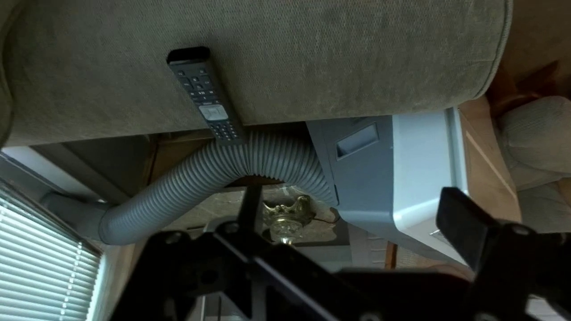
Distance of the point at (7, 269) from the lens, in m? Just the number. 0.821
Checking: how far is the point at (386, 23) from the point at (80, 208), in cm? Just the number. 103.2
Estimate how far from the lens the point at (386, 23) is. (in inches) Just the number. 15.5
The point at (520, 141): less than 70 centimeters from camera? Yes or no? no
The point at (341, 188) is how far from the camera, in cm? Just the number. 67.1
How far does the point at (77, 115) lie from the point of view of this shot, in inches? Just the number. 18.3
